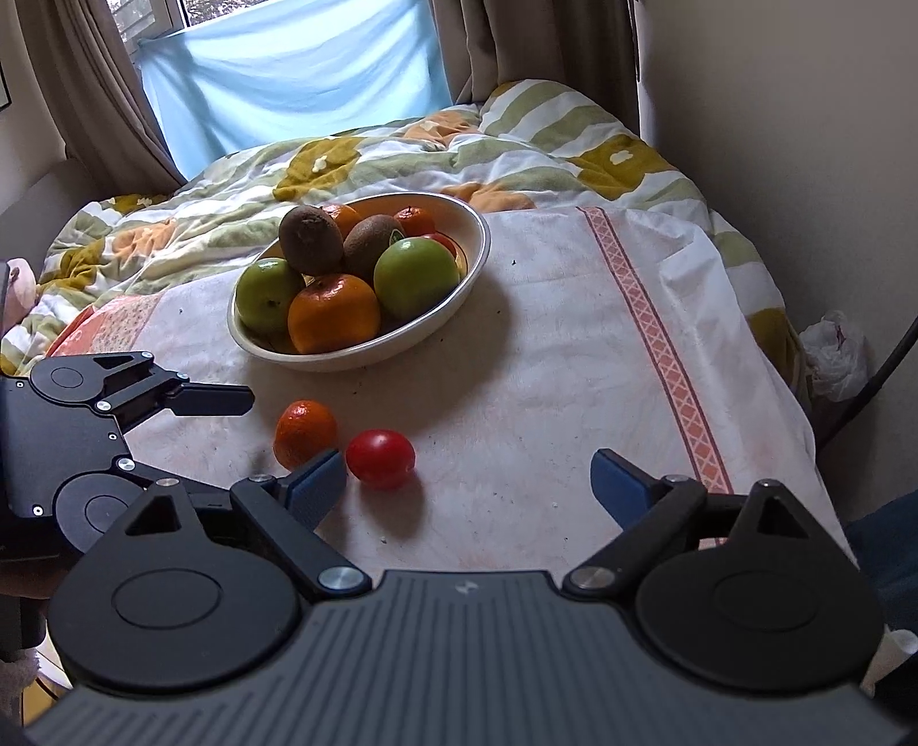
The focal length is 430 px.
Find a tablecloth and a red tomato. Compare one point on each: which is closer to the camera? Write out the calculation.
Tablecloth: pixel (574, 345), depth ≈ 24.8 cm
Red tomato: pixel (380, 459), depth ≈ 19.0 cm
Depths: 19.0 < 24.8
Closer: red tomato
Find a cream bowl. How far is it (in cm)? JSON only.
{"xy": [477, 253], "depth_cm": 28.0}
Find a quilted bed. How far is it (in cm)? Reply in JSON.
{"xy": [402, 155], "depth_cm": 81.3}
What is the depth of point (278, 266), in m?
0.27
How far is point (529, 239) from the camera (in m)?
0.33
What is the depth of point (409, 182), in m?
0.78
